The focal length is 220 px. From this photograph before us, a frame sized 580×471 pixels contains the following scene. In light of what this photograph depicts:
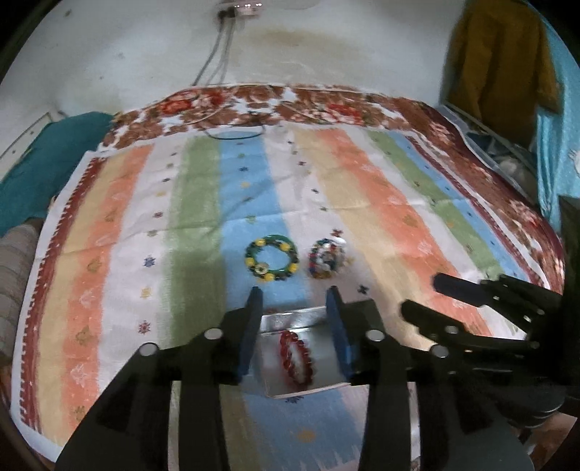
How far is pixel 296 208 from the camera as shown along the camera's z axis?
424 millimetres

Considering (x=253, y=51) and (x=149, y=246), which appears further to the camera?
(x=253, y=51)

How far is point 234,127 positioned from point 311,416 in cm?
75.8

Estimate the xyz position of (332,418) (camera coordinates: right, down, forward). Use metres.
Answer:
(0.046, 0.214, 0.199)

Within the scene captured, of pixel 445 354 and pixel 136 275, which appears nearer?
pixel 445 354

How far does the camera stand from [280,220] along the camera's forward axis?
0.40m

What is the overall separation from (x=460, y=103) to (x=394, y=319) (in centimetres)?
128.0

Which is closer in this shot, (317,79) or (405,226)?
(405,226)

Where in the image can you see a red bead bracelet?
[295, 357]

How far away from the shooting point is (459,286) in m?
0.14

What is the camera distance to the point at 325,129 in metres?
0.69

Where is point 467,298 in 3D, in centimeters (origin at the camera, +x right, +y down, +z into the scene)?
(13.8, 4.8, 13.4)

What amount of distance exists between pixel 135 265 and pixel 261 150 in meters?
0.41

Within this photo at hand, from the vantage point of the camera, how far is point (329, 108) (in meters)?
0.78

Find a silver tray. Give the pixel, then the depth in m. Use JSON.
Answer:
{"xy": [290, 317], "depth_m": 0.247}

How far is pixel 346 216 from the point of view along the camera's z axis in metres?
0.42

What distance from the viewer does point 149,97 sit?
66.3cm

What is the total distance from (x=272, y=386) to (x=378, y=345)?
0.708 ft

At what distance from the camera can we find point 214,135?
601 mm
